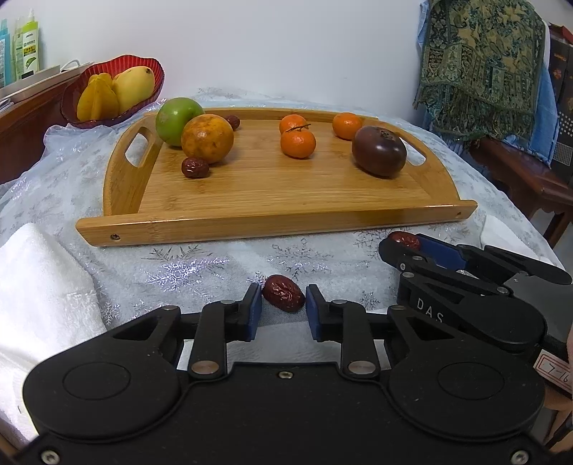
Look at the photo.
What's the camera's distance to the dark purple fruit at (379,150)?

roughly 0.264 m

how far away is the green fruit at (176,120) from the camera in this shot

roughly 0.253 m

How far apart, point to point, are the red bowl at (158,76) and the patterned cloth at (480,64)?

roughly 0.858 m

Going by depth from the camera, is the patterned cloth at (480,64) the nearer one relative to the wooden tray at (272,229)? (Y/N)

N

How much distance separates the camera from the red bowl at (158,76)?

roughly 0.412 m

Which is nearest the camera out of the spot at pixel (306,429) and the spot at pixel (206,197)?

the spot at pixel (306,429)

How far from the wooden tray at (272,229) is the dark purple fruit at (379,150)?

roughly 0.152 m

